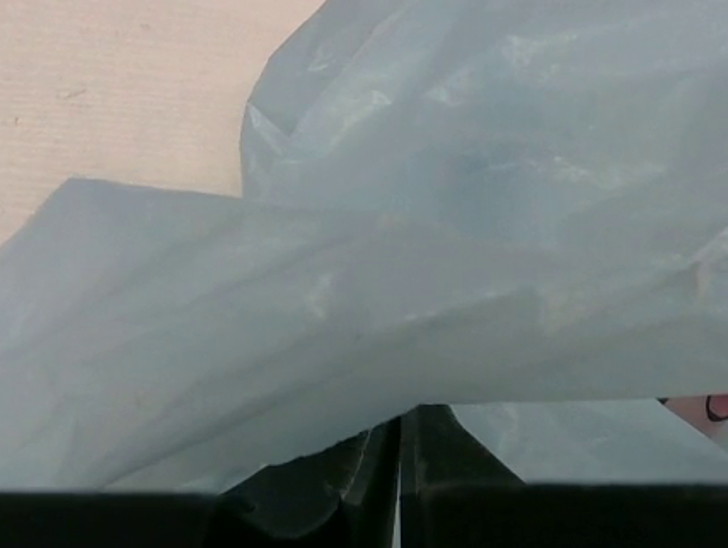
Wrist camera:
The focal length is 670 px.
Give me the difference in range between the spot at (225, 14) and the spot at (307, 483), the first being farther.
Options: 0.132 metres | 0.304 metres | 0.200 metres
0.200 metres
Is the spot at (17, 390) further back in the scene than the spot at (147, 26)?
Options: Yes | No
No
Work out how far the spot at (138, 419) is from the camera's viewpoint.
Options: 0.216 metres | 0.133 metres
0.216 metres
